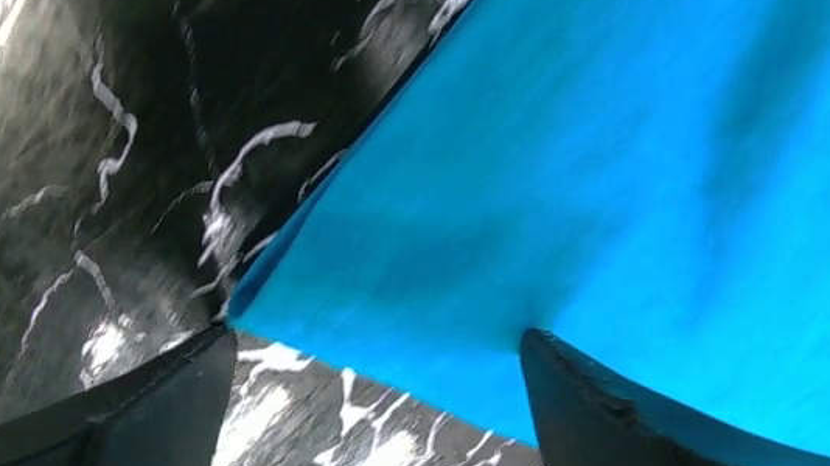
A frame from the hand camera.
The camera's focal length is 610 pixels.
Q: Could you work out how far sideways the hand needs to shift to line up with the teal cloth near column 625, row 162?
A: 57 millimeters right
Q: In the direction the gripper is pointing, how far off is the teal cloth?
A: about 26 millimeters
